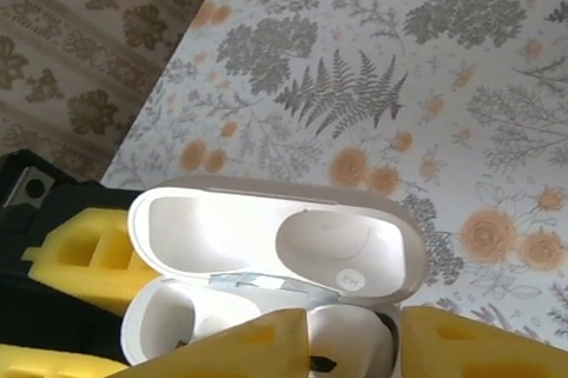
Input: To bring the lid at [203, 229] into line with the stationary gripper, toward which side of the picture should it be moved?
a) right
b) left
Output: a)
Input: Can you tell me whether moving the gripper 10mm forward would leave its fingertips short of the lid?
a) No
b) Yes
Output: b)
